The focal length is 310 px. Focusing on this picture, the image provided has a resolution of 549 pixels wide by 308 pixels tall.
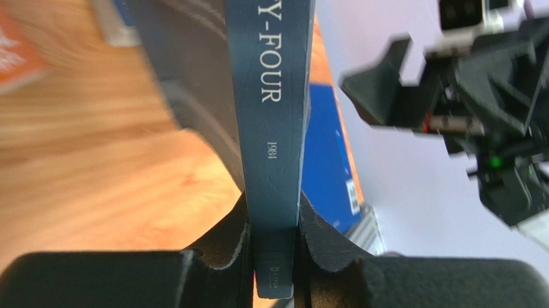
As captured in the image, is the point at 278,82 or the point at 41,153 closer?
the point at 278,82

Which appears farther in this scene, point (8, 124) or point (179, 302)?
point (8, 124)

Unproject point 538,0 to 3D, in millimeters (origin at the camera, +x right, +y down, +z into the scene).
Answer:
(480, -280, 556)

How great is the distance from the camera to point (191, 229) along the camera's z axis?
1.121 feet

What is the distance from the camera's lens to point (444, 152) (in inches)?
27.68

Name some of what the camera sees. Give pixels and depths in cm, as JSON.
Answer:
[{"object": "plain blue flat sheet", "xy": [328, 159], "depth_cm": 63.9}, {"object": "slate blue book", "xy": [269, 87], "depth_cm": 6.9}]

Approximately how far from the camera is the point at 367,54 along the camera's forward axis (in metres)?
0.742

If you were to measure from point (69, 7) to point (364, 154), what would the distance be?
0.675 m

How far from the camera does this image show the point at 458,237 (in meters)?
0.731

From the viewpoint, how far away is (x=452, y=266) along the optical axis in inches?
1.29

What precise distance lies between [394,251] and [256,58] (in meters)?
0.866

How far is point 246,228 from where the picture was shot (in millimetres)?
97

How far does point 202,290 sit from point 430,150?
772 mm

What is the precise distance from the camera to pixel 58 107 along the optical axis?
25.5cm

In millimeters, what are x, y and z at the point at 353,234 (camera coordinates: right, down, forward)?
(177, 180, 688)

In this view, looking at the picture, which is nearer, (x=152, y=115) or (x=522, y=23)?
(x=522, y=23)

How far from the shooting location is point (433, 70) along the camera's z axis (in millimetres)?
316

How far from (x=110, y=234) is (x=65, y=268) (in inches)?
10.70
